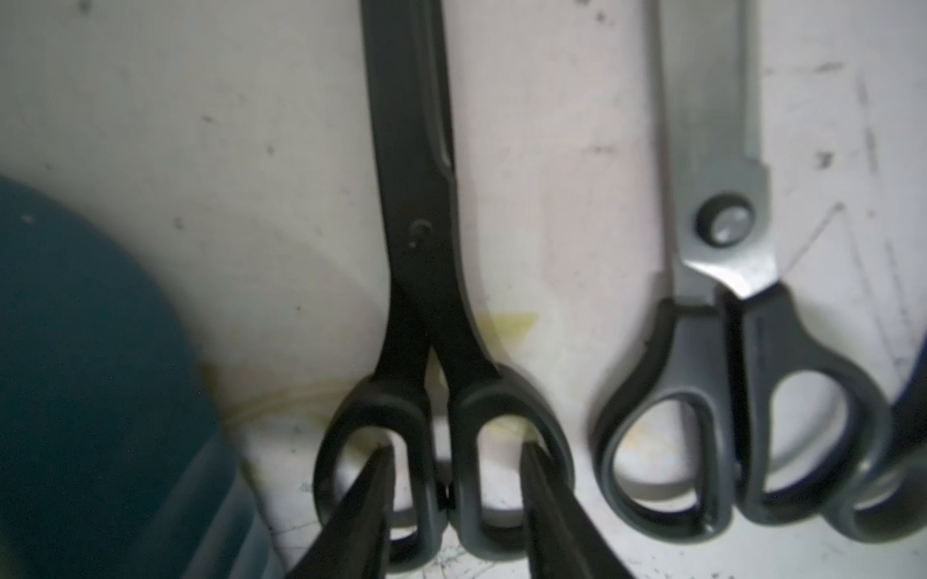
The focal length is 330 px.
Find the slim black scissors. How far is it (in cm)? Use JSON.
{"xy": [403, 31], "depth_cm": 5.2}
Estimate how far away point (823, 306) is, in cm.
7.3
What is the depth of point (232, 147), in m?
0.06
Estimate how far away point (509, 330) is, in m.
0.07
